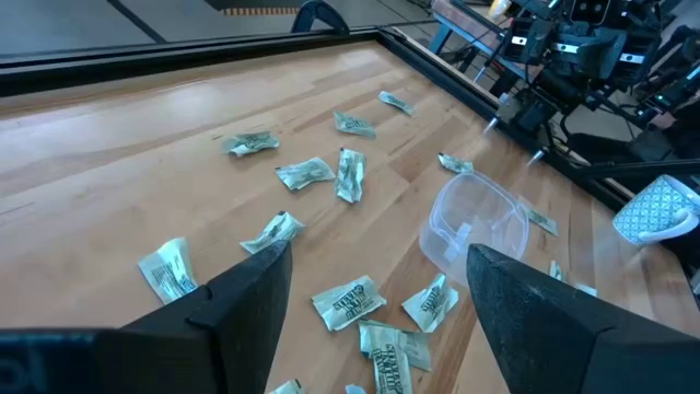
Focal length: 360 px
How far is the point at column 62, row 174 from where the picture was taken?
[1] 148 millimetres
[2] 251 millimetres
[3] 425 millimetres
2
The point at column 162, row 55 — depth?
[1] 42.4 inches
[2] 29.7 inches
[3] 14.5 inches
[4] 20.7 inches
3
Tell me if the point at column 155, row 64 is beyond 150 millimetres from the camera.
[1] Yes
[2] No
1
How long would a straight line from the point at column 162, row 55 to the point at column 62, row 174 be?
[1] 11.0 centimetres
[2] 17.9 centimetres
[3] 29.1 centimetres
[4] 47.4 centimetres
2
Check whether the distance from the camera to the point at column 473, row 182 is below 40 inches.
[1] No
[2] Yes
2
